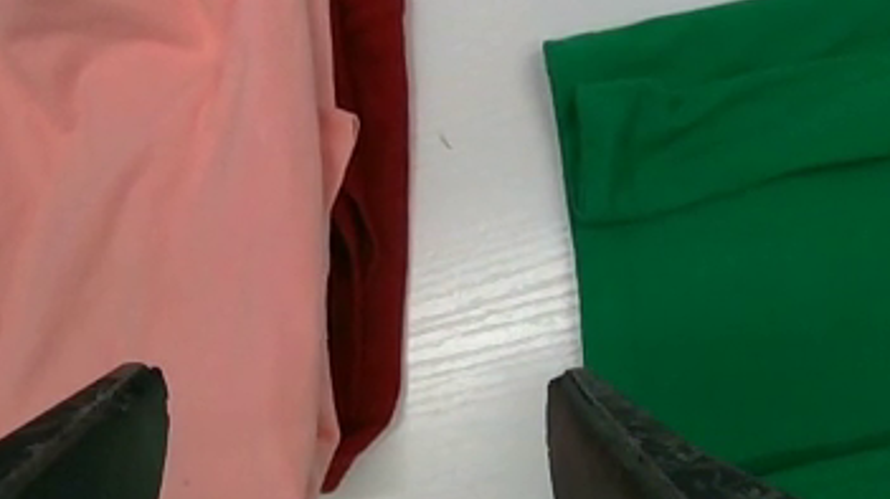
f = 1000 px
In a horizontally flipped, selfie-style version of this photo, is the pink cloth @ (34,150) on the right or left? -> right
Which side of the pink cloth @ (34,150) do I nudge, left or right, so it ends up closer to the middle of the image? -> left
Moving the green cloth @ (878,206) away from the photo's centre by pulling: which side is the puller on, right or left? -> right
Pulling the green cloth @ (878,206) toward the side edge of the photo it's farthest from: left or right? -> left
